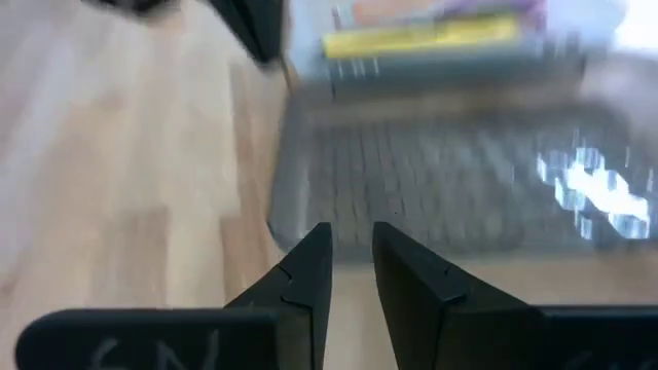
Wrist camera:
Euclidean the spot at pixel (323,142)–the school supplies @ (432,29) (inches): 4.4
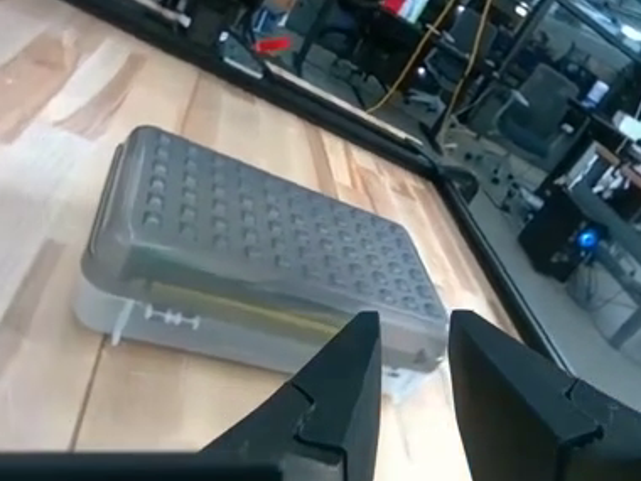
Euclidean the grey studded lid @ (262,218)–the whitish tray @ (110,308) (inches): 3.7
